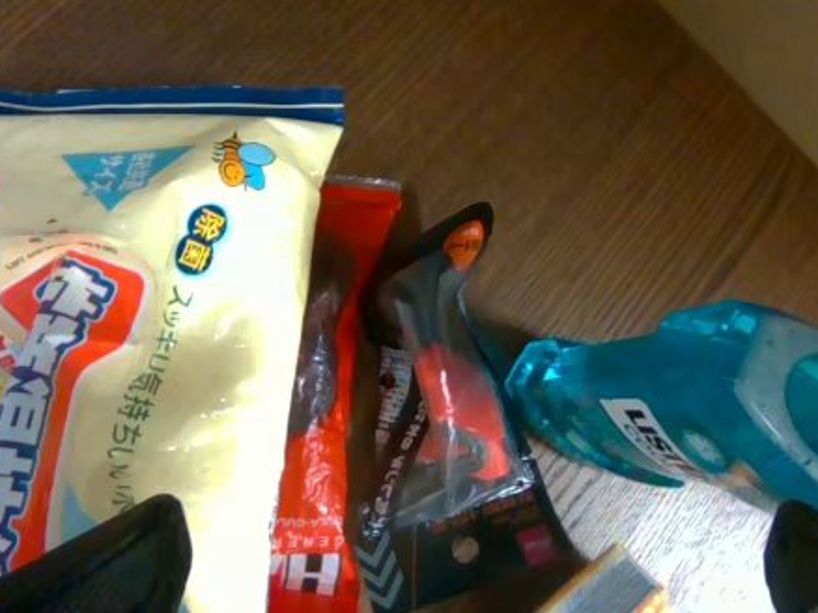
Estimate the sideways and vertical offset of the packet seen at column 99, row 232 from the gripper's line of sight. Measure in centimetres.

Left by 9.8 centimetres and up by 2.4 centimetres

What's the approach distance from the fingertips to the packet seen at column 99, row 232, in centimetres?

7.8 centimetres

